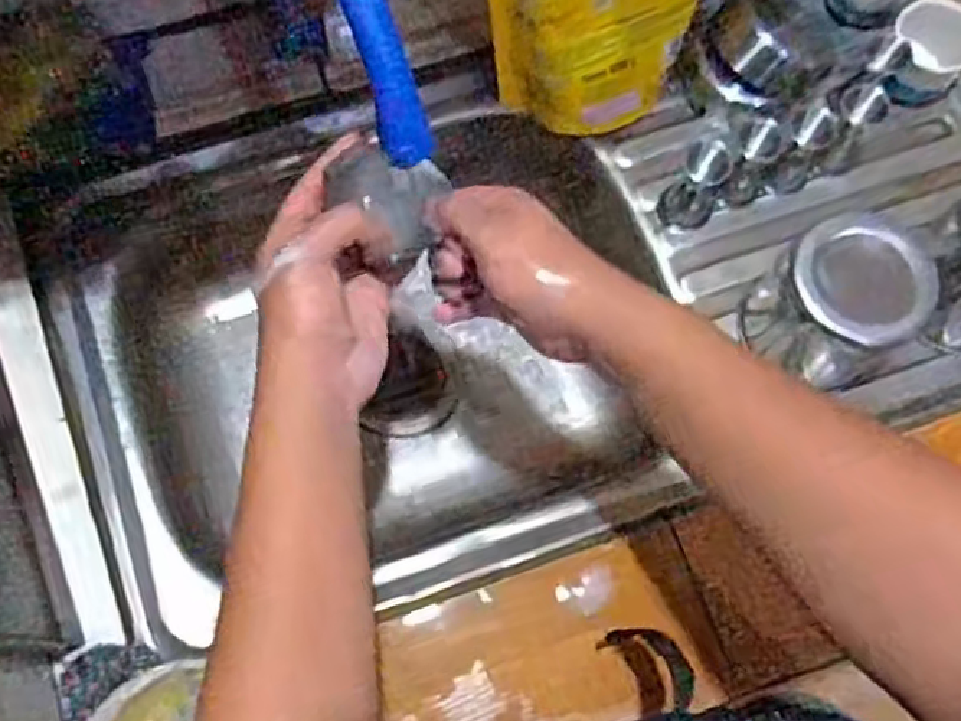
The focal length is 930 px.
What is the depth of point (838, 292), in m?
0.613
